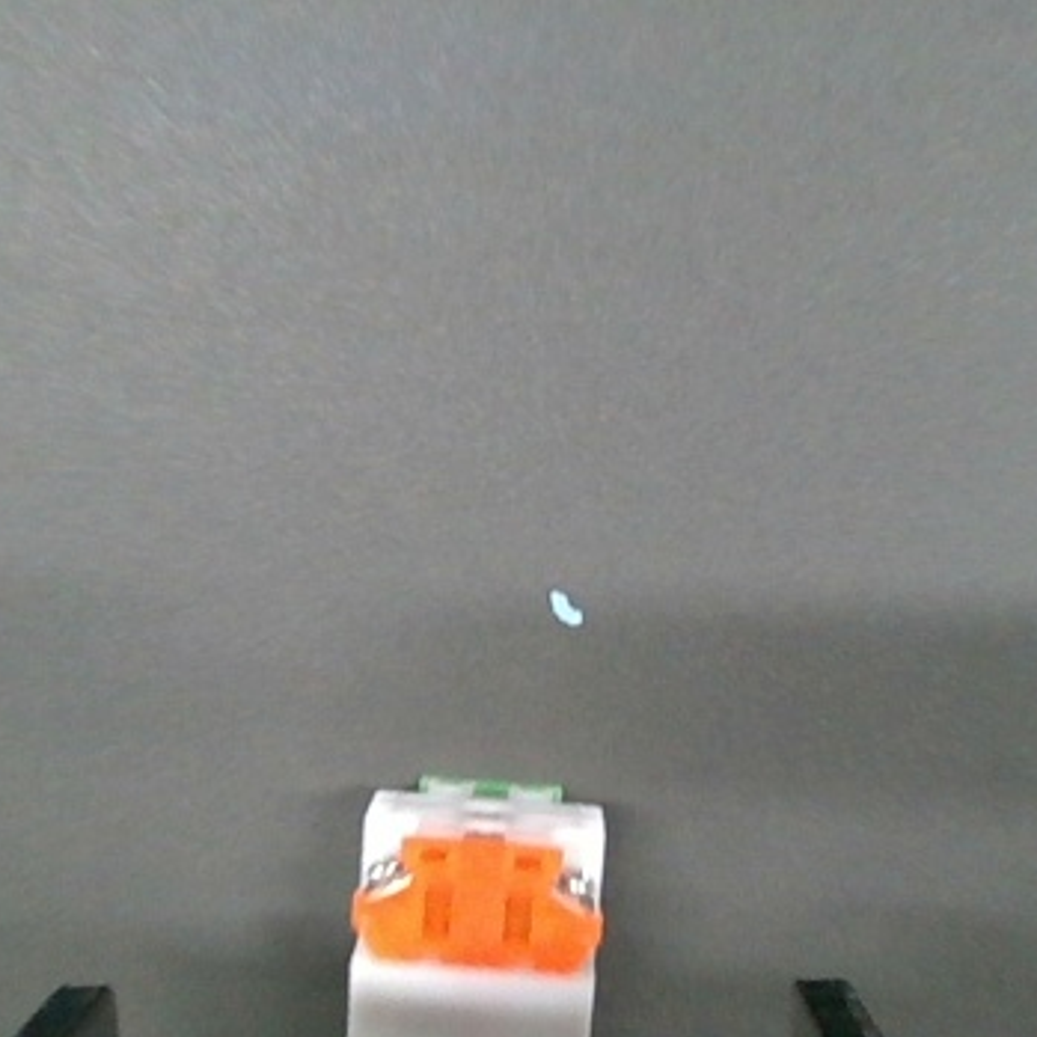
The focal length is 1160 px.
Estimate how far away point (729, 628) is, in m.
0.19
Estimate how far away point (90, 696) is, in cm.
19.5
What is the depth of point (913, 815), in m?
0.20
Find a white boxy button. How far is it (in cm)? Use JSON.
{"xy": [479, 1005], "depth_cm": 17.3}
